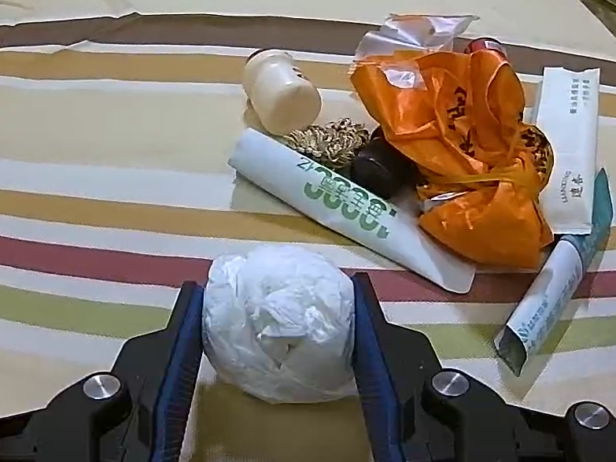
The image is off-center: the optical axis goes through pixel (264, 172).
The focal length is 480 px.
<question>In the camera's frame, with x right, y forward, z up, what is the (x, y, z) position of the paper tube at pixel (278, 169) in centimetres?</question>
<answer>(0.1, 16.7, 0.2)</answer>
